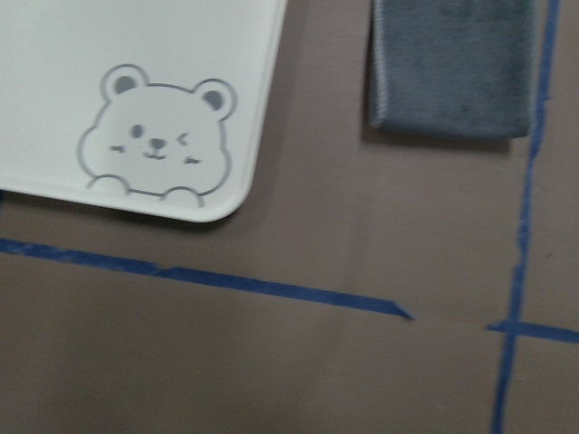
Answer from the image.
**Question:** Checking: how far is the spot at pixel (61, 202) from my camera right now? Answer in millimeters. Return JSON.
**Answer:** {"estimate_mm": 309}

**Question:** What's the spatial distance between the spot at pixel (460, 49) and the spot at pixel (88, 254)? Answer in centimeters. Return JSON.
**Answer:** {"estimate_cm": 31.8}

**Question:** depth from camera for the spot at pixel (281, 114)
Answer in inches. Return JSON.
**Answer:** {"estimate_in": 12.7}

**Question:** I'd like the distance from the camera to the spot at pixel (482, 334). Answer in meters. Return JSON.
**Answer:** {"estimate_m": 0.311}

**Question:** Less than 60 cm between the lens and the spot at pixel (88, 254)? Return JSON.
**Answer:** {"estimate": true}

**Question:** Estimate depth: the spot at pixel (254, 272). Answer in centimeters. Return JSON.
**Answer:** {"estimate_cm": 30.9}

